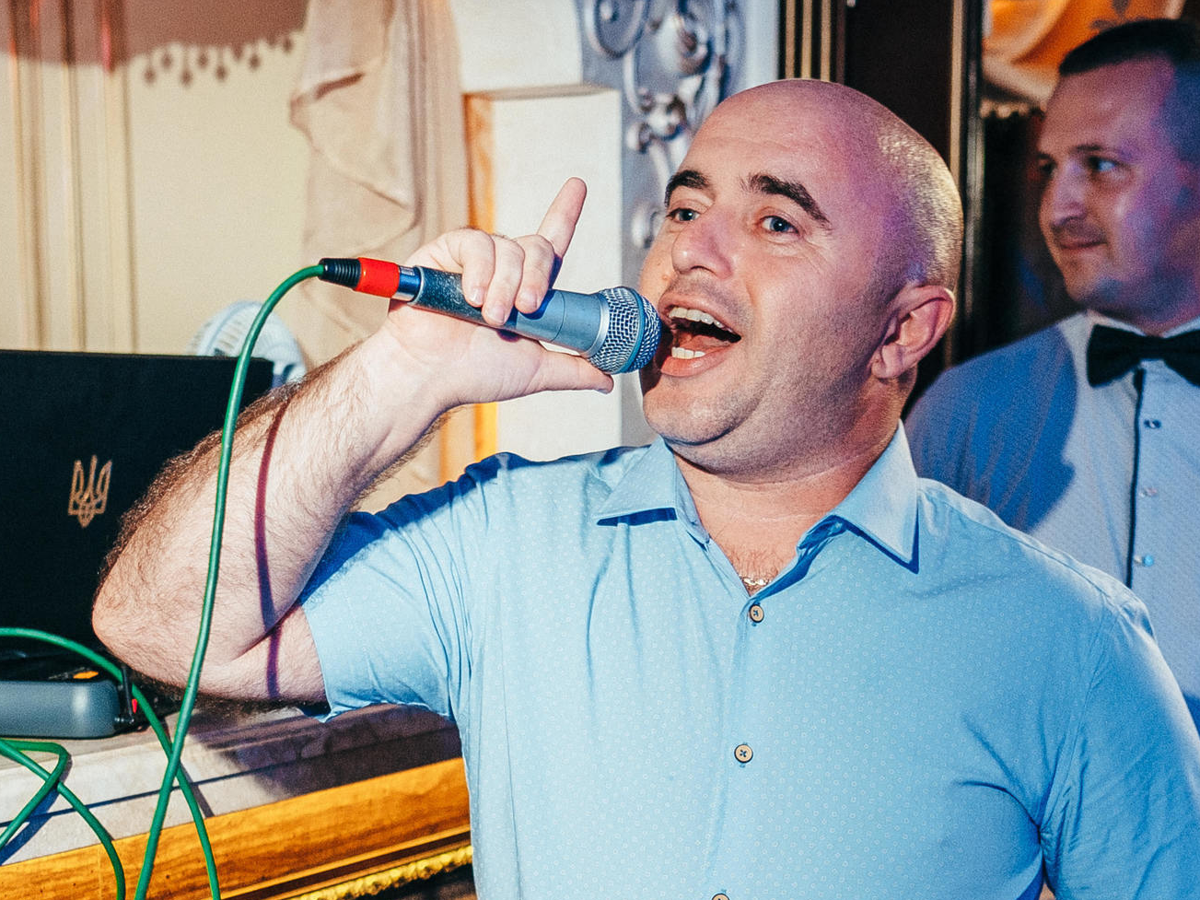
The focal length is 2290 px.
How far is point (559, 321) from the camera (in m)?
1.29
